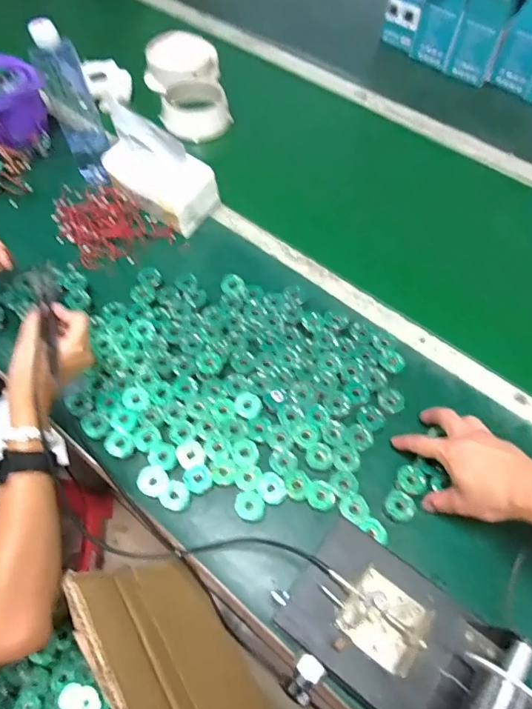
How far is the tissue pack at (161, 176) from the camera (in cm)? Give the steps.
Endpoints: (106, 104), (220, 197)
Physical size ≈ 22.1 cm
Apparent size = √((220 - 106)² + (197 - 104)²) = 147 px
Focal length ≈ 460 px
Depth = focal length × physical size / apparent size = 460 × 22.1 / 147 = 69.2 cm
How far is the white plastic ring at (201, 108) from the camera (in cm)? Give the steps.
Endpoints: (160, 117), (232, 117)
Physical size ≈ 13.7 cm
Apparent size = 232 - 160 = 72 px
Depth = focal length × physical size / apparent size = 460 × 13.7 / 72 = 87.5 cm
